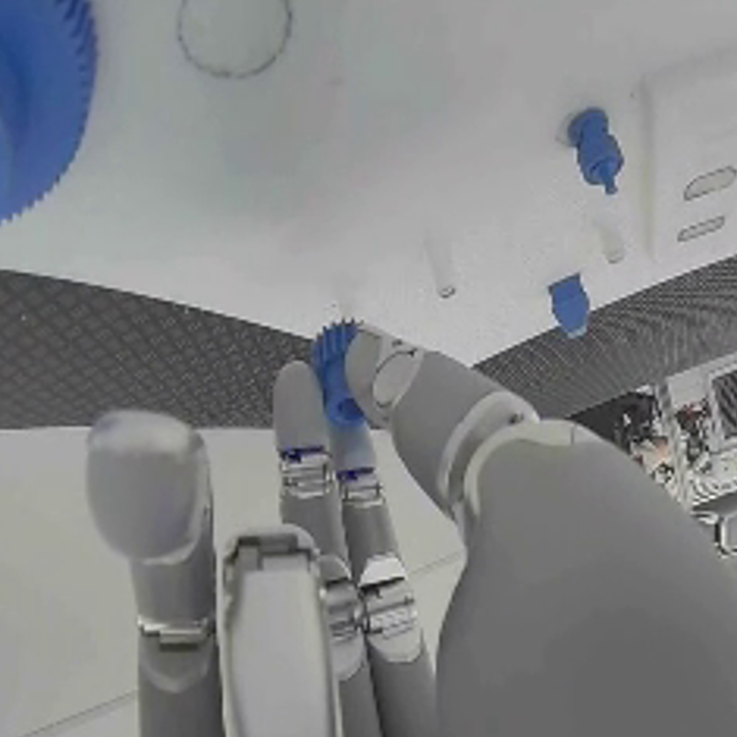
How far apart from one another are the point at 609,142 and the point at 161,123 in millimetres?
129

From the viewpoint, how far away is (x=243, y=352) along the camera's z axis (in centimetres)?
22.1

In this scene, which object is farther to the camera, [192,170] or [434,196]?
[434,196]

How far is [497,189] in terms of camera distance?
0.15 metres

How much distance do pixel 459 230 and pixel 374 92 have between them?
73 mm

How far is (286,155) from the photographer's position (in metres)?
0.12

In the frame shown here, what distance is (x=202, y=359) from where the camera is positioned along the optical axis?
0.21m

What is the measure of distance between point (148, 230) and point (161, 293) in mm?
31

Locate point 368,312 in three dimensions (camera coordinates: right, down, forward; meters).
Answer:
(0.000, -0.022, 0.214)

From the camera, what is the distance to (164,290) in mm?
156

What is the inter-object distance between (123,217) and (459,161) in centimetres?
10.5

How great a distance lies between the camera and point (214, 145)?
4.43 inches

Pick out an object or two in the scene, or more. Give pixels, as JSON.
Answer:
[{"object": "small blue gear", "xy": [334, 346]}]

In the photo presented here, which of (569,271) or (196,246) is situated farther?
(569,271)

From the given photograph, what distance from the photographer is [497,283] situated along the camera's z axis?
0.719ft

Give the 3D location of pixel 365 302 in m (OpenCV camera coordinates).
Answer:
(-0.002, -0.025, 0.206)

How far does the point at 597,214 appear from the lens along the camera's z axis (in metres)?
0.17
